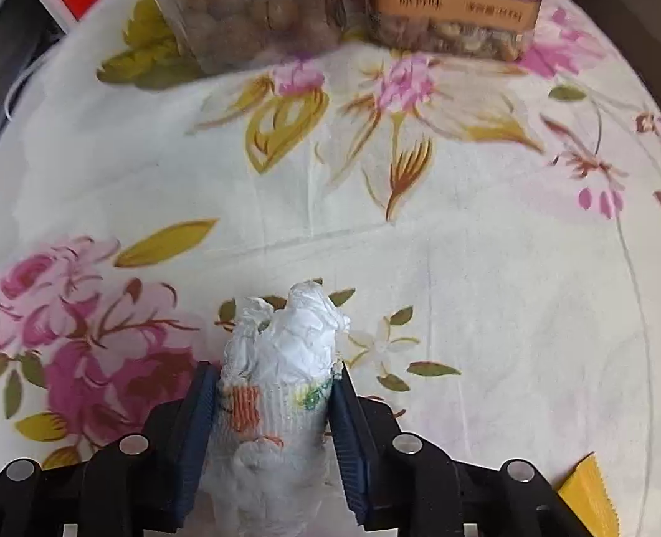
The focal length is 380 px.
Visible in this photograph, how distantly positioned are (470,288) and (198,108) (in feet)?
0.518

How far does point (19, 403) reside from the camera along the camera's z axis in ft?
0.448

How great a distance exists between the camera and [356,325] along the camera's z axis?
0.141 m

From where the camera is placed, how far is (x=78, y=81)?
20.6 centimetres

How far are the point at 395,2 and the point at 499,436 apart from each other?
19.4 cm

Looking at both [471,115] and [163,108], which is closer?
[471,115]

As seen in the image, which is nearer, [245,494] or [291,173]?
[245,494]

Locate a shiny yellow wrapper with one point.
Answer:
(585, 495)

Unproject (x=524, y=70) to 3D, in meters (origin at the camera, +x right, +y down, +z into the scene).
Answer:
(0.111, -0.108, 0.171)

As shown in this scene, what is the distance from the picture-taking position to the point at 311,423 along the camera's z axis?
10.0 cm

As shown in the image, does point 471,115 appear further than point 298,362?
Yes

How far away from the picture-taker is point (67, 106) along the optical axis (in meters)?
0.200

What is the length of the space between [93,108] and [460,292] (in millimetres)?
232

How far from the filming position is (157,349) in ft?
0.469

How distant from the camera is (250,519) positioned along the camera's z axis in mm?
93

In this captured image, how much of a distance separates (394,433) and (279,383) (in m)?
0.033

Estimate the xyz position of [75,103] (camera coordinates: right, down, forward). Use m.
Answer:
(-0.168, -0.115, 0.200)

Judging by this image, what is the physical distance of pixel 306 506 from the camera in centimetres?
9.9
